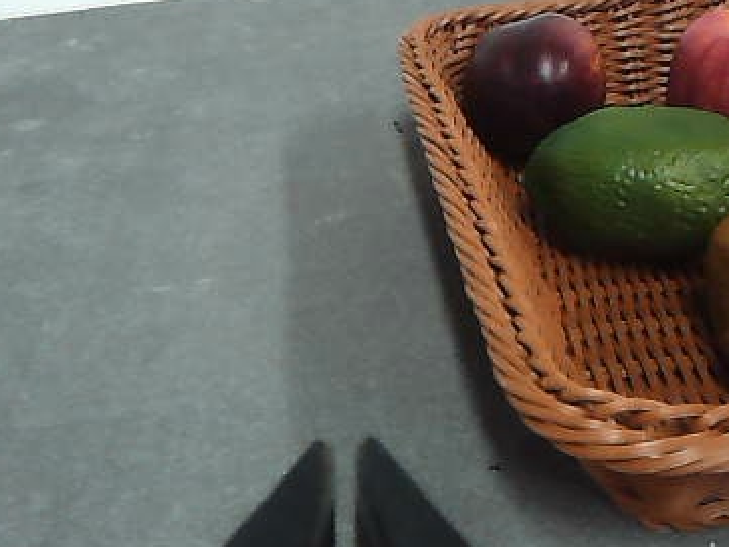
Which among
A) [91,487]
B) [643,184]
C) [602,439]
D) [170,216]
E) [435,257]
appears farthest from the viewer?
[170,216]

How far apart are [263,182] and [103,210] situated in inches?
3.01

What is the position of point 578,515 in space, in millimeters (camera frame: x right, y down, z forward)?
(60, 68, 262)

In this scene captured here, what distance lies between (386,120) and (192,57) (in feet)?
0.58

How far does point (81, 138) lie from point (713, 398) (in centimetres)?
36.0

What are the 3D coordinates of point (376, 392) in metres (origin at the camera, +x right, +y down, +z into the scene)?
(0.004, 0.040, 0.311)

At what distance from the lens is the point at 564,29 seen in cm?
38.3

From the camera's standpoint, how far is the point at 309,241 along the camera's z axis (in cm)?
39.3

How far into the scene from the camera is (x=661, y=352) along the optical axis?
0.30 metres

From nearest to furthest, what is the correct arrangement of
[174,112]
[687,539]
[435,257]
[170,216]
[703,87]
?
[687,539]
[703,87]
[435,257]
[170,216]
[174,112]

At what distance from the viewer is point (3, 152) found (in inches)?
19.49

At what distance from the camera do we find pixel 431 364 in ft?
1.05

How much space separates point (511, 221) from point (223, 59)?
30.3cm

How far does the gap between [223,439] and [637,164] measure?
0.17m

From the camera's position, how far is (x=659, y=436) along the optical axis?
0.666 feet

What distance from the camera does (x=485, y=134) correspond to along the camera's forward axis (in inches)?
15.73

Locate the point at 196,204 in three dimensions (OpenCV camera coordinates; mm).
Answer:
(-79, -32, 429)

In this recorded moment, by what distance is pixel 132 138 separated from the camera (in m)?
0.50

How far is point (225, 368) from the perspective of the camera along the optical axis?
1.076 ft

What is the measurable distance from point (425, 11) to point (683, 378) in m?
0.40

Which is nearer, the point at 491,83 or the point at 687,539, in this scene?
the point at 687,539

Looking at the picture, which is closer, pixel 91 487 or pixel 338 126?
pixel 91 487

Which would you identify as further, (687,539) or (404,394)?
(404,394)
